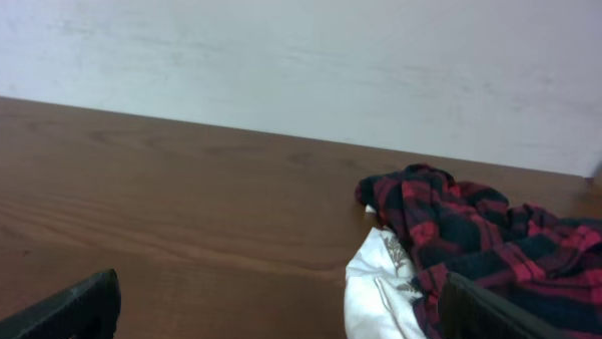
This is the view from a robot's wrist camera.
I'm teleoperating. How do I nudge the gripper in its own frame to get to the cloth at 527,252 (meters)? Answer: Right 0.207 meters, down 0.096 meters, forward 0.149 meters
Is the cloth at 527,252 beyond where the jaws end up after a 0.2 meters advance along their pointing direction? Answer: No
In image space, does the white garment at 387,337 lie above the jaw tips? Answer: No
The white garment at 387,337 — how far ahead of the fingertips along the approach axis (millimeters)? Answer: About 109 millimeters
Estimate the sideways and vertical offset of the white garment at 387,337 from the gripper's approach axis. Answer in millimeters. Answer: Right 85 millimeters, down 148 millimeters
